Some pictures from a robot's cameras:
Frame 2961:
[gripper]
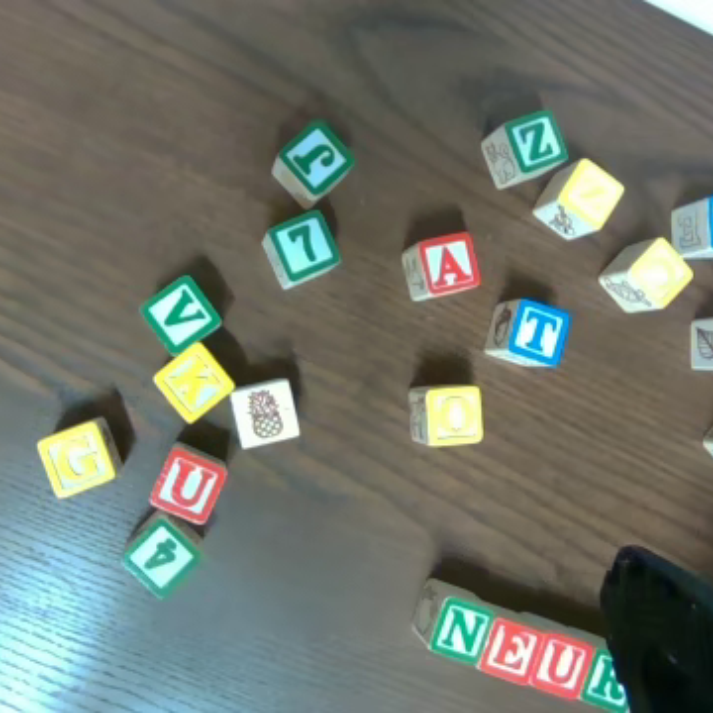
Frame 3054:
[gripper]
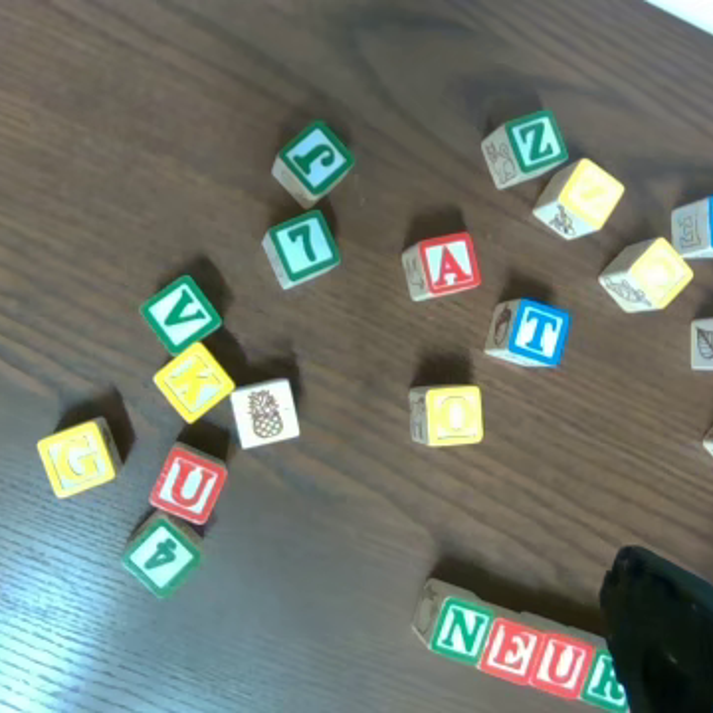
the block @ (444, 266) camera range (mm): 339
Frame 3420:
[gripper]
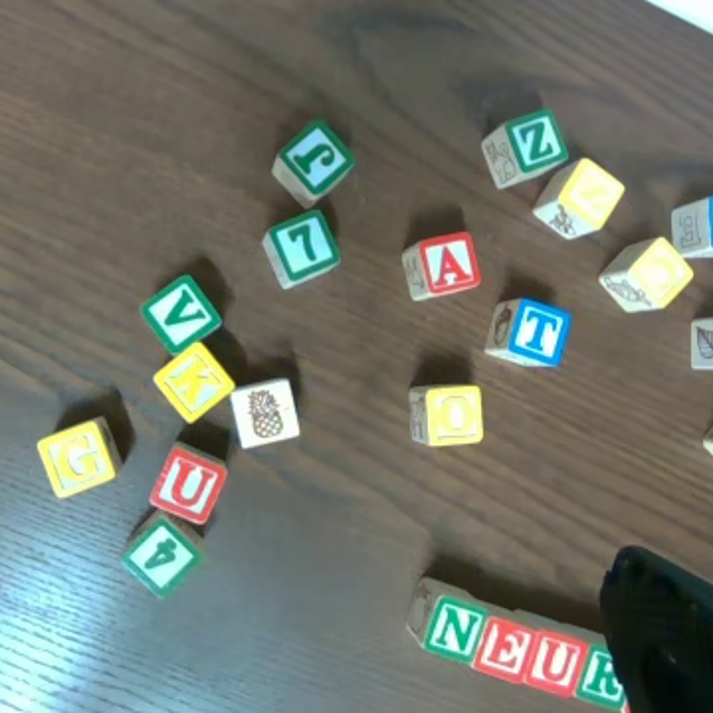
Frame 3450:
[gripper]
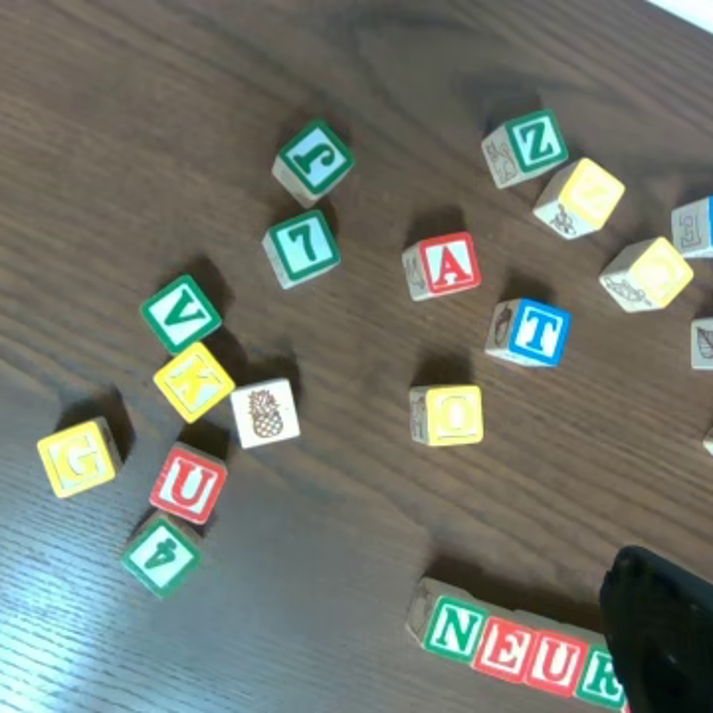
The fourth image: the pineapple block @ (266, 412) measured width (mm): 32
